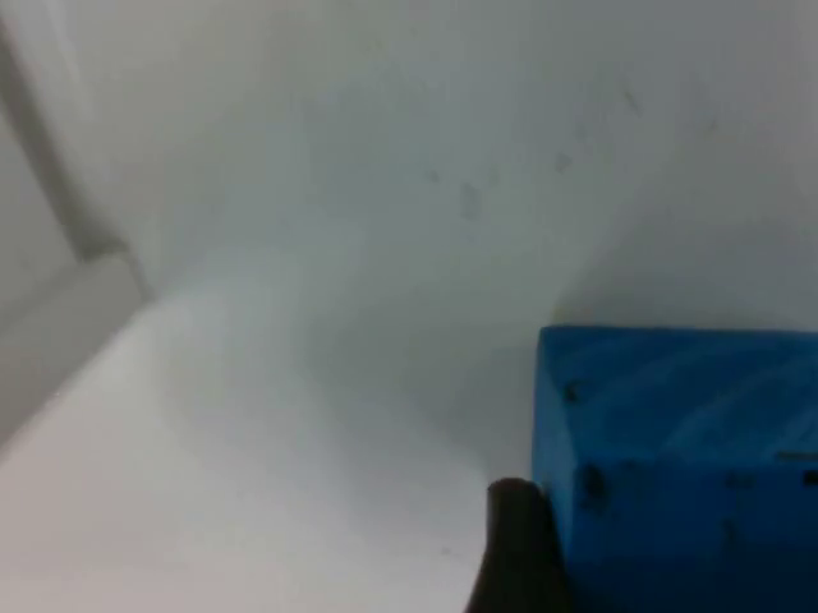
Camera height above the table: 13.7 cm.
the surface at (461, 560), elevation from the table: 0.0 cm.
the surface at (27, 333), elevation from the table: 3.7 cm.
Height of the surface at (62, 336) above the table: 2.9 cm.
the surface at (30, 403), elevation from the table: 4.4 cm.
